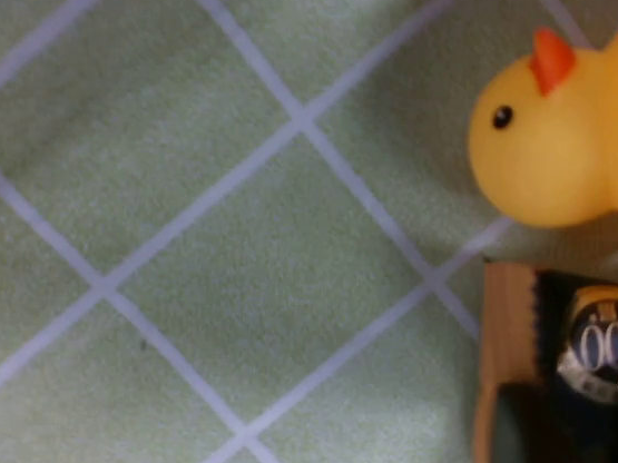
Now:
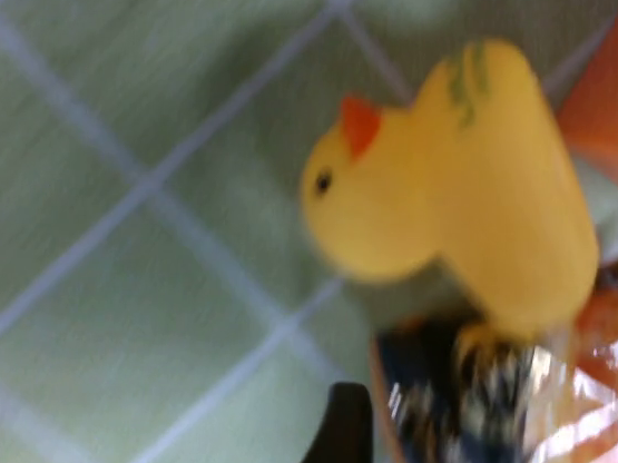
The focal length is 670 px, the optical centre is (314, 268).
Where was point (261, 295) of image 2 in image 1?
[406, 245]
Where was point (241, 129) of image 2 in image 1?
[401, 66]
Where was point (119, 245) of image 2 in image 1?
[269, 180]
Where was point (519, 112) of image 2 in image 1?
out of view
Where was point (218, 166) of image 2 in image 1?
[375, 104]
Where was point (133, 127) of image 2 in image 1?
[293, 59]
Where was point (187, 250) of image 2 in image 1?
[335, 191]
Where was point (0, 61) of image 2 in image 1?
out of view
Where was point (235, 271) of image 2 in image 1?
[382, 216]
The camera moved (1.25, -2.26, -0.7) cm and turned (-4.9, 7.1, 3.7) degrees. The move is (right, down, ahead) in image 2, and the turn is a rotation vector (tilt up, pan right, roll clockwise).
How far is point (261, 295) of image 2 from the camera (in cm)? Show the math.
In image 1: (406, 245)
Lens distortion: small
Corrected for the turn = (406, 245) rotated by (4.9, -7.1, -3.7) degrees = (319, 185)
Shift in y = 185 - 295 = -110 px
Pixels from centre = 185 - 268 = -83 px
Depth = (focal length * move down - pixels from centre * move ahead) / shift = (670 * (-2.26) - (-83) * (-0.7)) / (-110) = (-1514.2 - 58.1) / (-110) = -1572.3 / (-110) = 14.3 cm
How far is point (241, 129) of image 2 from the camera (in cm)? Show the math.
In image 1: (401, 66)
Lens distortion: small
Corrected for the turn = (401, 66) rotated by (4.9, -7.1, -3.7) degrees = (303, 1)
Shift in y = 1 - 129 = -128 px
Pixels from centre = 1 - 268 = -267 px
Depth = (focal length * move down - pixels from centre * move ahead) / shift = (670 * (-2.26) - (-267) * (-0.7)) / (-128) = (-1514.2 - 186.9) / (-128) = -1701.1 / (-128) = 13.3 cm
